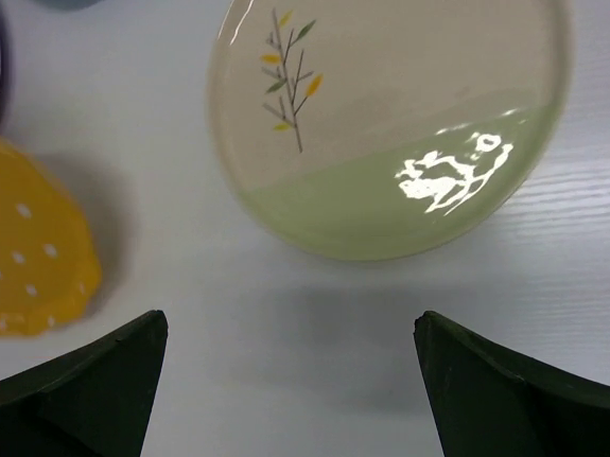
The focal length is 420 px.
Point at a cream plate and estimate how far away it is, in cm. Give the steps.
Location: (378, 124)
Edges: (213, 129), (552, 129)
Apparent span = 552 - 213 = 339 px
Actual span: about 20.2 cm
Depth = focal length * actual span / apparent span = 420 * 20.2 / 339 = 25.0 cm
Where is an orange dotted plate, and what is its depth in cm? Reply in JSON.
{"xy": [24, 265], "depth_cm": 29.8}
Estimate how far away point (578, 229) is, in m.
0.213
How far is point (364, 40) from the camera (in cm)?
24.4
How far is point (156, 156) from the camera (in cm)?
31.5
